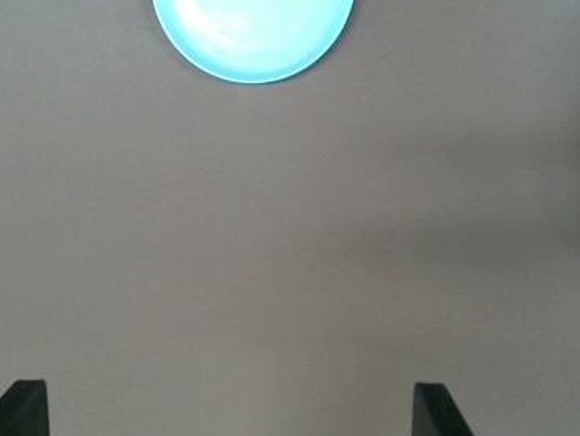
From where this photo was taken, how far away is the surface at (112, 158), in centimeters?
approximately 60.4 centimeters

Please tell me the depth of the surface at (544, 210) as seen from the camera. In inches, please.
approximately 23.9 inches

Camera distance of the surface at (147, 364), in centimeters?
approximately 65.5 centimeters

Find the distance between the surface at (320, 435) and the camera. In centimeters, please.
approximately 67.0 centimeters

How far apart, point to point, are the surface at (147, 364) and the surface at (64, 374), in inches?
approximately 3.6 inches

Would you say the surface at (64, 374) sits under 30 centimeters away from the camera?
no

